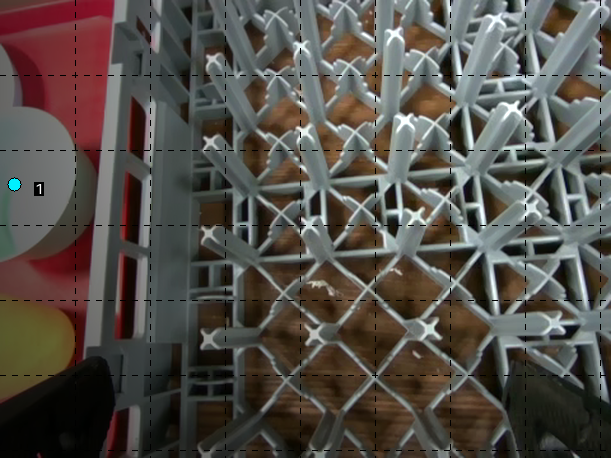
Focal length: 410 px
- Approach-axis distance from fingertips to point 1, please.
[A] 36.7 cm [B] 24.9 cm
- B
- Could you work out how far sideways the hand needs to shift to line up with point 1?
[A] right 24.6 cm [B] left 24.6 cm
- B
